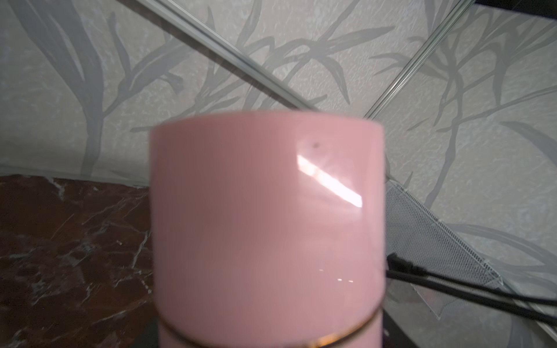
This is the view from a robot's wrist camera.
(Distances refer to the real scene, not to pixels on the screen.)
| pixel column 278, row 77 to pixel column 451, row 21 straight line | 67 centimeters. |
| sensor-to-pixel column 278, row 77 distance | 55 centimeters. |
| pixel column 385, row 128 distance from viewpoint | 81 centimeters. |
| depth at pixel column 450, row 208 | 63 centimeters. |
| measured depth of pixel column 451, row 21 | 69 centimeters. |
| range to pixel column 436, row 199 | 66 centimeters. |
| dist pixel column 480, row 221 to pixel column 385, row 128 | 41 centimeters. |
| camera-to-pixel column 480, row 221 distance | 58 centimeters. |
